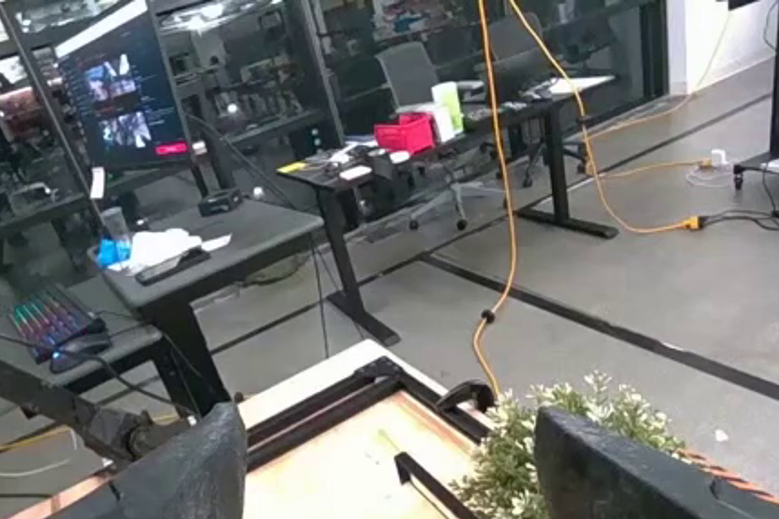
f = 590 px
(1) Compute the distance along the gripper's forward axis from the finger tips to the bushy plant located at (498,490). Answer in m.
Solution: 0.279 meters
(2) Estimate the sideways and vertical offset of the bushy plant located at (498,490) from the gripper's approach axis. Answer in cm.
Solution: right 10.5 centimeters, then down 21.8 centimeters
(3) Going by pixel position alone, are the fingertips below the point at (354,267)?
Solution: yes
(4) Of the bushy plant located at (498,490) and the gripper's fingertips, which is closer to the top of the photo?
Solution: the gripper's fingertips
